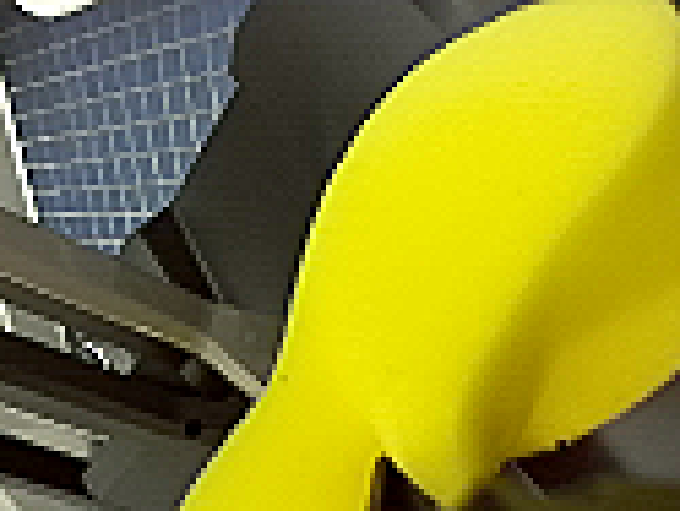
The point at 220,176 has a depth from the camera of forty-six centimetres.
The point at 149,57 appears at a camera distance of seventy-eight centimetres.
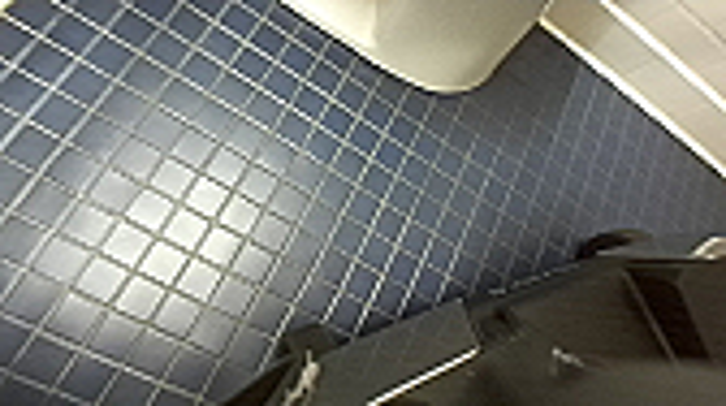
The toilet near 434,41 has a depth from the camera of fifty-seven centimetres.
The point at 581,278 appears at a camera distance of forty-seven centimetres.
